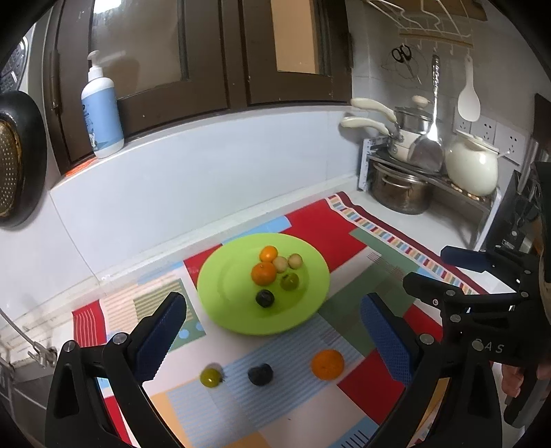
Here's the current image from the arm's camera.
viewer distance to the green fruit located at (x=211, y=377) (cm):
20.4
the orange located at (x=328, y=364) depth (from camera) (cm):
20.2
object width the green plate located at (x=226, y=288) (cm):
21.2
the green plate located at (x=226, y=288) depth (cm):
33.7
